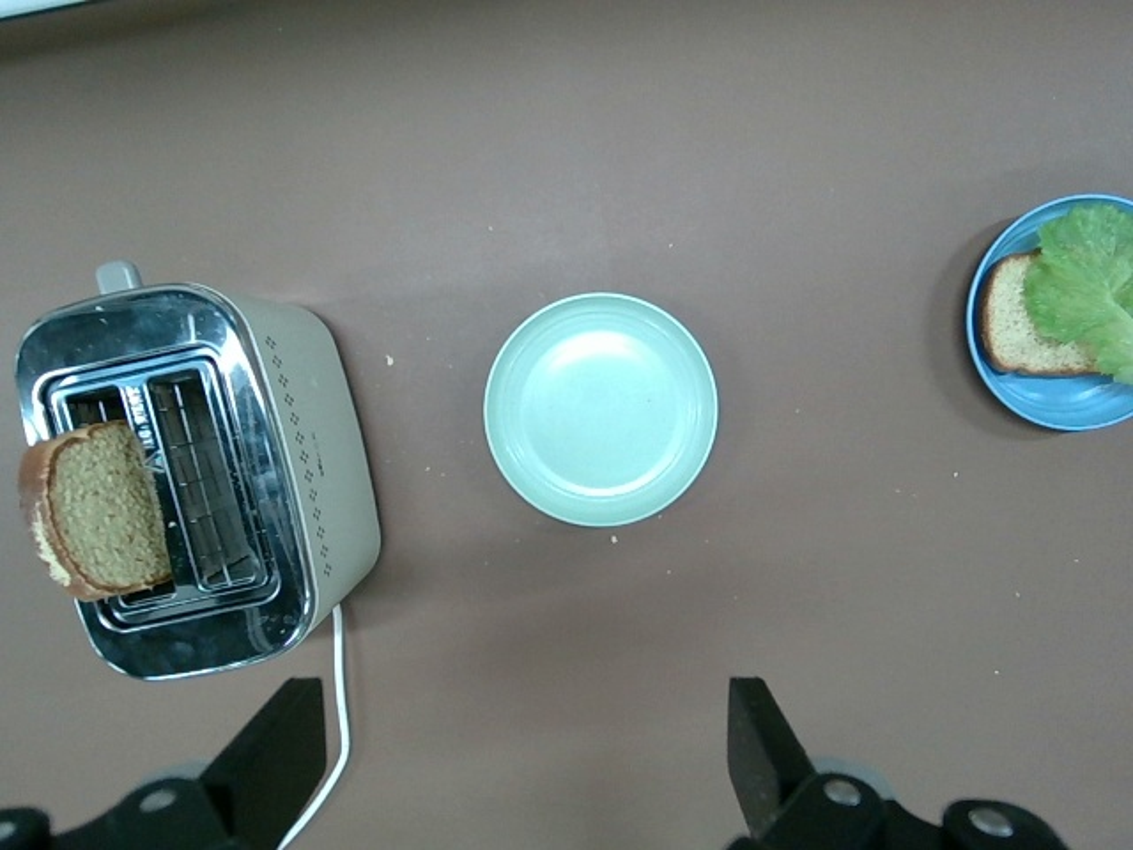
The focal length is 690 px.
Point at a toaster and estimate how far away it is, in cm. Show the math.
Pixel: (231, 388)
Opposite edges: (150, 285), (258, 661)
Apparent size = √((258 - 150)² + (661 - 285)²) = 391 px
Real size ≈ 24.6 cm
Depth = focal length × real size / apparent size = 690 × 24.6 / 391 = 43.4 cm
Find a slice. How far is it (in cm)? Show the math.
Pixel: (89, 496)
Opposite edges: (72, 431), (112, 594)
Apparent size = √((112 - 72)² + (594 - 431)²) = 168 px
Real size ≈ 10.1 cm
Depth = focal length × real size / apparent size = 690 × 10.1 / 168 = 41.5 cm
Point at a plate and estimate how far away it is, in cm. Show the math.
Pixel: (599, 397)
Opposite edges: (600, 293), (600, 525)
Apparent size = 525 - 293 = 232 px
Real size ≈ 19.9 cm
Depth = focal length × real size / apparent size = 690 × 19.9 / 232 = 59.2 cm
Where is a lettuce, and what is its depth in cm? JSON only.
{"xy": [1080, 278], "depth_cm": 55.6}
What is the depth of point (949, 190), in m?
0.593
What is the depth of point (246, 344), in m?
0.426
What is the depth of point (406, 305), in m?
0.598
